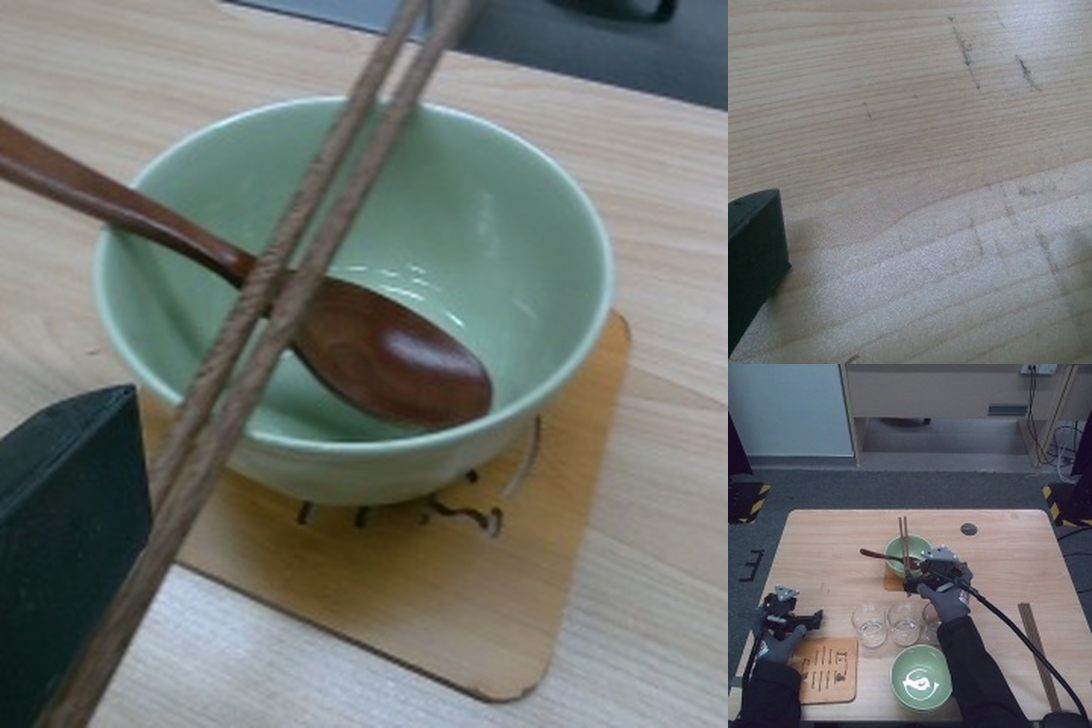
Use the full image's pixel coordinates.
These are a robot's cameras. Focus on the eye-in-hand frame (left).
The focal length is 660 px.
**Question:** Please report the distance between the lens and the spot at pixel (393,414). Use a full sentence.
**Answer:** The z-distance from the camera to the spot at pixel (393,414) is 7.0 inches.

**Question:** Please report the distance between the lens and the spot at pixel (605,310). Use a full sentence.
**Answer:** The z-distance from the camera to the spot at pixel (605,310) is 5.6 inches.

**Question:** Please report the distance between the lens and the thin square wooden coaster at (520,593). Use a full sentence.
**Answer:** The z-distance from the camera to the thin square wooden coaster at (520,593) is 6.7 inches.

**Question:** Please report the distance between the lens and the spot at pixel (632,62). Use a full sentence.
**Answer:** The z-distance from the camera to the spot at pixel (632,62) is 59.2 inches.

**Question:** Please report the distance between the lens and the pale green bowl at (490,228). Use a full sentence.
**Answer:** The z-distance from the camera to the pale green bowl at (490,228) is 7.7 inches.

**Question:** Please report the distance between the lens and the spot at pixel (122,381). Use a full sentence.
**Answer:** The z-distance from the camera to the spot at pixel (122,381) is 8.5 inches.

